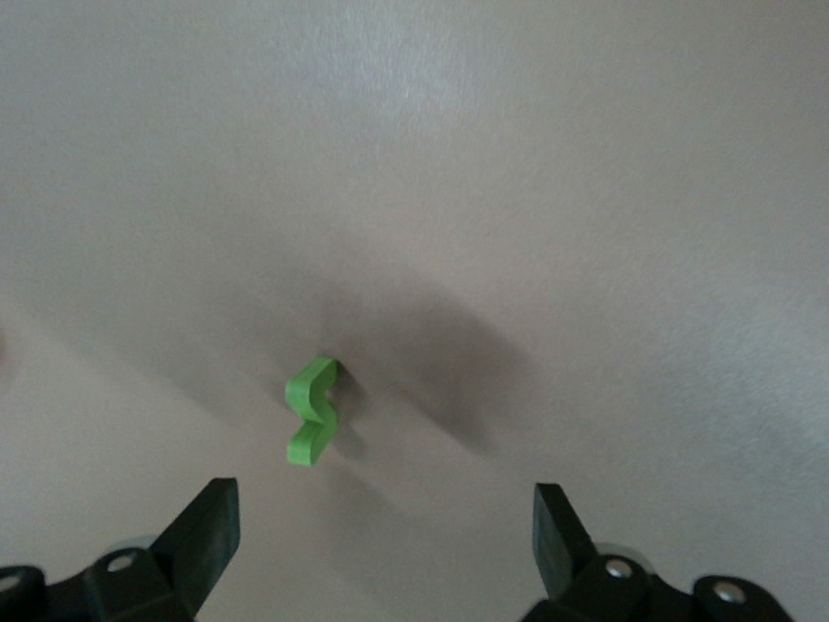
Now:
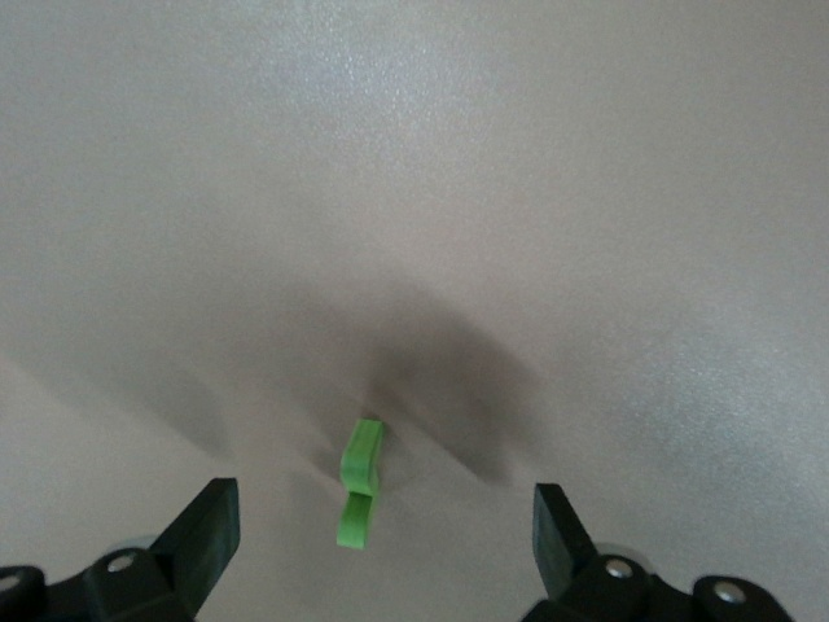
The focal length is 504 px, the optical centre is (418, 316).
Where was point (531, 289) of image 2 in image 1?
[460, 236]
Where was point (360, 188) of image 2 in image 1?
[304, 153]
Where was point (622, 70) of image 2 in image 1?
[527, 29]
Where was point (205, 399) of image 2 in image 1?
[184, 351]
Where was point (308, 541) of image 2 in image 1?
[281, 476]
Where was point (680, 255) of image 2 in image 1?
[594, 197]
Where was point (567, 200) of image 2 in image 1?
[487, 152]
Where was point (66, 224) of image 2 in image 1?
[61, 201]
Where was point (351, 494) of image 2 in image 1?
[305, 422]
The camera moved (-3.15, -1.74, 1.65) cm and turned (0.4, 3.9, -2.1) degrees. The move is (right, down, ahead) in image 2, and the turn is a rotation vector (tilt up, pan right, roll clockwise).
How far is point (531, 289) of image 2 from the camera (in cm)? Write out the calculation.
Same point in image 1: (460, 236)
Lens distortion: small
Corrected for the turn = (460, 236) rotated by (-0.4, -3.9, 2.1) degrees = (428, 241)
Shift in x = 428 − 531 = -103 px
Pixels from centre = 428 − 418 = 10 px
Depth = (focal length × move right − pixels from centre × move ahead) ÷ shift = (504 × (-3.15) − 10 × 1.65) ÷ (-103) = (-1587.6 − 16.5) ÷ (-103) = -1604.1 ÷ (-103) = 15.6 cm
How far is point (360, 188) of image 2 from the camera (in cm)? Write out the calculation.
Same point in image 1: (304, 153)
Lens distortion: small
Corrected for the turn = (304, 153) rotated by (-0.4, -3.9, 2.1) degrees = (274, 149)
Shift in x = 274 − 360 = -86 px
Pixels from centre = 274 − 418 = -144 px
Depth = (focal length × move right − pixels from centre × move ahead) ÷ shift = (504 × (-3.15) − (-144) × 1.65) ÷ (-86) = (-1587.6 − (-237.6)) ÷ (-86) = -1350 ÷ (-86) = 15.7 cm
